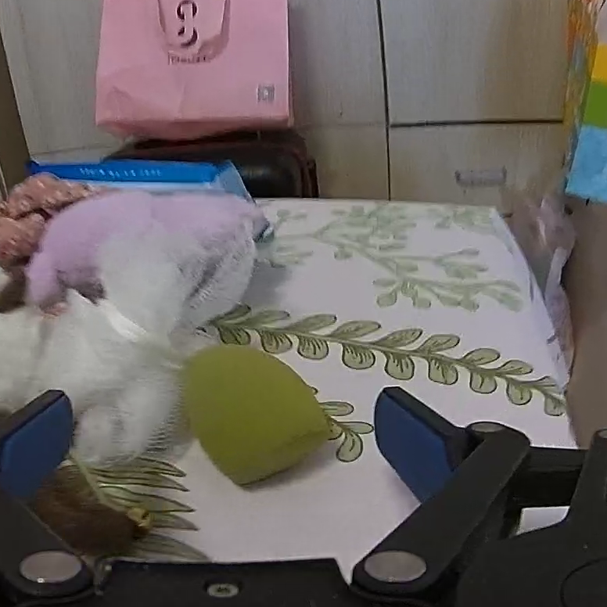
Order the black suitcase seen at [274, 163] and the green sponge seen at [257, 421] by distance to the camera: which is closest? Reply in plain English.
Comparing the black suitcase seen at [274, 163] with the green sponge seen at [257, 421], the nearer to the camera is the green sponge.
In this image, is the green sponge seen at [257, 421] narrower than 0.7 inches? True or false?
false
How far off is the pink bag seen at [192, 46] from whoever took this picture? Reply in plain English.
The scene depth at the pink bag seen at [192, 46] is 33 inches.
